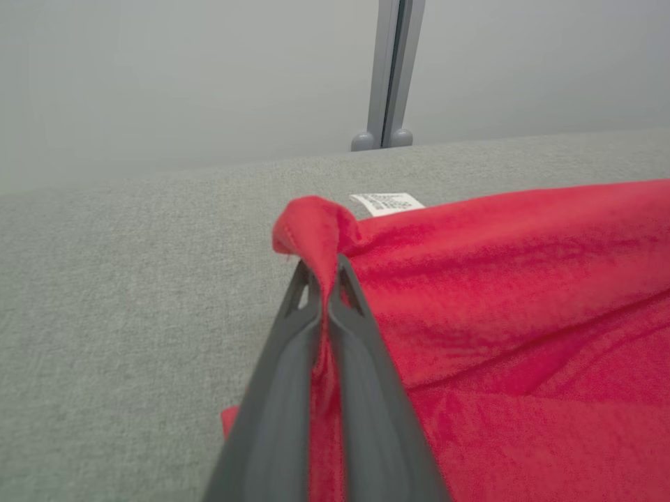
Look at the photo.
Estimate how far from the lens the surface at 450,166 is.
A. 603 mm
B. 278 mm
B

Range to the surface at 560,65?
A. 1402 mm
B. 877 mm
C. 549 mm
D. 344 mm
C

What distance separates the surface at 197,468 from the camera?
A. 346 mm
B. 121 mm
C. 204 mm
B

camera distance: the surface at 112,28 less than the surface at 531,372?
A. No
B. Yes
A

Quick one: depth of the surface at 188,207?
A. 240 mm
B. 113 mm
A

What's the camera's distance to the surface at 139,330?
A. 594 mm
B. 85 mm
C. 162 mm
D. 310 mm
C

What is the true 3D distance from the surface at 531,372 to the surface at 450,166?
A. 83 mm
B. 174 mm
B

